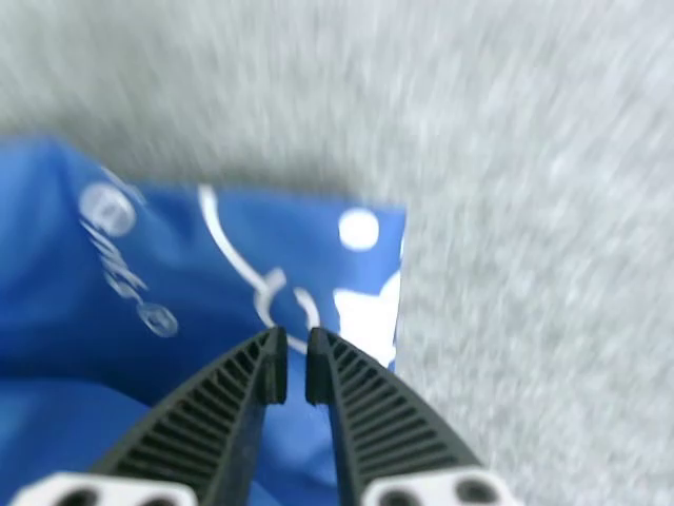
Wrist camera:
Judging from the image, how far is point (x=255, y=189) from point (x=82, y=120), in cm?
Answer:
8.0 cm
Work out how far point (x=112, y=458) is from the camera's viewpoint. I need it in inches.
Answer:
3.1 in
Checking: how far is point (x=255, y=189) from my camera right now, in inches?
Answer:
7.4 in
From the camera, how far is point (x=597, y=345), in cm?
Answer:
17.0 cm
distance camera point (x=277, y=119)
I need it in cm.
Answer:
19.1 cm
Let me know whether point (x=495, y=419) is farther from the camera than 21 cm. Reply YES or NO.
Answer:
NO
